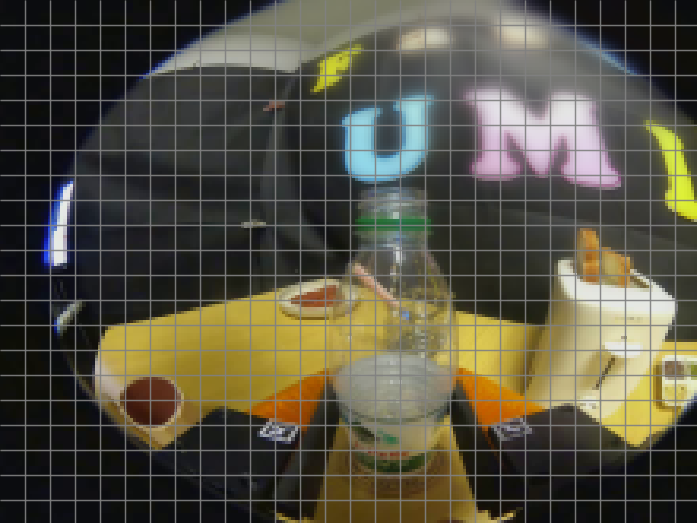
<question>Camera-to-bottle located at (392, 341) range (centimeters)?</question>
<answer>Roughly 8.7 cm</answer>
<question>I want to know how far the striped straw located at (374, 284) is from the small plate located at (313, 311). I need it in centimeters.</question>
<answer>Roughly 41.2 cm</answer>
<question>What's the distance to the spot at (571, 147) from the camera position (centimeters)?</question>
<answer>Roughly 25.6 cm</answer>
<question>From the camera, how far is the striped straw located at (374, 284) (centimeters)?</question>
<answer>Roughly 9.2 cm</answer>
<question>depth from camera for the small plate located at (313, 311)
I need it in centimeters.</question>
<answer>Roughly 48.1 cm</answer>
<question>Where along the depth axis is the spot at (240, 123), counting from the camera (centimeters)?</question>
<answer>Roughly 89.4 cm</answer>
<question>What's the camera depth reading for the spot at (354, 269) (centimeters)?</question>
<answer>Roughly 9.8 cm</answer>
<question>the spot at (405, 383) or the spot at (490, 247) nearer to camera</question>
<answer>The spot at (405, 383)</answer>
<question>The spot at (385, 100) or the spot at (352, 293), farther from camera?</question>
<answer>The spot at (385, 100)</answer>
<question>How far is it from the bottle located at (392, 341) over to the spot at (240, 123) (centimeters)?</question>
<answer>Roughly 128.9 cm</answer>
